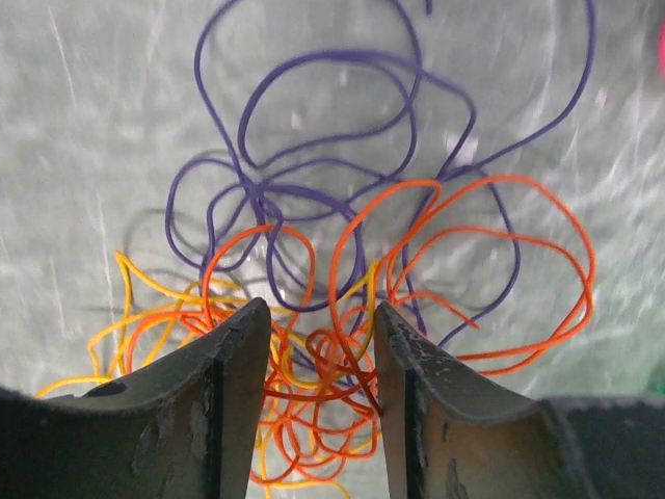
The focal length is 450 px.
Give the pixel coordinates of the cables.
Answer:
[321, 359]

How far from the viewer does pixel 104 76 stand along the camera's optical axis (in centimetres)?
16.2

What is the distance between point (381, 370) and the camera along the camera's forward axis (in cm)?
10.9

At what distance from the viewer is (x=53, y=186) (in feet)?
0.578

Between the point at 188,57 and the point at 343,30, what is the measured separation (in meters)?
0.055

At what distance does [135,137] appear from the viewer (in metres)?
0.169

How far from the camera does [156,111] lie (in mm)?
166

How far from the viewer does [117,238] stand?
18.3cm

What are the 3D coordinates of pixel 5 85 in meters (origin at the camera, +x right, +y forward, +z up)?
(-0.118, 0.163, 0.059)

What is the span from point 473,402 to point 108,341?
181mm

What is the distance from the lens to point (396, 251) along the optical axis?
0.604ft

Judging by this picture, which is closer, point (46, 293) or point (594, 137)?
point (594, 137)

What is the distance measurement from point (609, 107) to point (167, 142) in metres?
0.165

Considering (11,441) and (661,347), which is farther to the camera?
(661,347)

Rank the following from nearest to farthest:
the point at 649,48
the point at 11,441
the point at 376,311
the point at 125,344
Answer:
the point at 11,441, the point at 376,311, the point at 649,48, the point at 125,344

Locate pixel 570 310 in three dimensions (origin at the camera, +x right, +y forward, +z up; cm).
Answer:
(10.4, 19.3, -2.7)

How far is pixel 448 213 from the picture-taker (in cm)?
17.8
